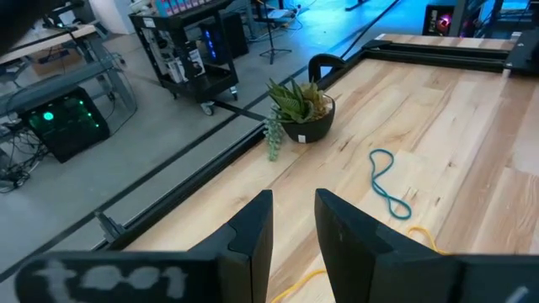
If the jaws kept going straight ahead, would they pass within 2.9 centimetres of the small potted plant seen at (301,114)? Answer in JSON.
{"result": false}

